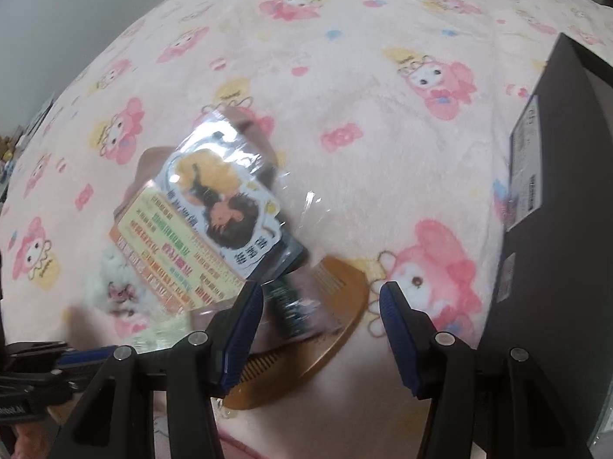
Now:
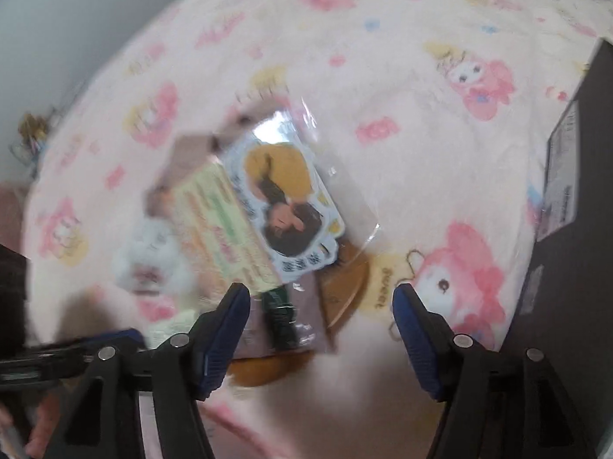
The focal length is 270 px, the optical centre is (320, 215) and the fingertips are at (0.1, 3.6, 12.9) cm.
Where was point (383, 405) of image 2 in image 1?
[367, 401]
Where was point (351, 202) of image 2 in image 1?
[320, 209]
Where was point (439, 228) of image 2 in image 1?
[408, 226]
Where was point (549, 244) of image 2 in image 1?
[519, 232]
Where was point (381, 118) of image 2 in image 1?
[344, 124]
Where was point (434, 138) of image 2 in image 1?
[398, 141]
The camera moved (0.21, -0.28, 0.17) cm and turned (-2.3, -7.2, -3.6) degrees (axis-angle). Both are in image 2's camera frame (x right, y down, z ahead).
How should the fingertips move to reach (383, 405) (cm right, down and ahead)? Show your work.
Match in image 1: (367, 401)
Lens distortion: too large to triangulate
Depth by eye: about 11.4 cm
Right of the camera: about 3.4 cm
Down from the camera: about 10.1 cm
From the fingertips = (right, down, depth) - fingertips = (3.4, 10.1, 11.4) - (0.1, 3.6, 12.9) = (3.3, 6.5, -1.5) cm
Is that point where the fingertips would close? no
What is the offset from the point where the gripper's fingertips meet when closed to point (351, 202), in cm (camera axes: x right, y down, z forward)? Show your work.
Match in image 1: (320, 209)
Lens distortion: small
With the camera's turn undone = (320, 209) rotated by (2.3, 7.2, 3.6) degrees = (355, 199)
Disparity in x = 355 - 351 = 4 px, too small to triangulate
Depth by eye: about 16.5 cm
Right of the camera = (x - centre x) * depth / focal length = (351 - 320) * 16.5 / 270 = 1.9 cm
Down from the camera = (y - centre y) * depth / focal length = (202 - 215) * 16.5 / 270 = -0.8 cm
From the fingertips = (right, down, depth) - fingertips = (1.9, -0.8, 16.5) - (0.1, 3.6, 12.9) = (1.8, -4.4, 3.6) cm
Is that point where the fingertips would close? no
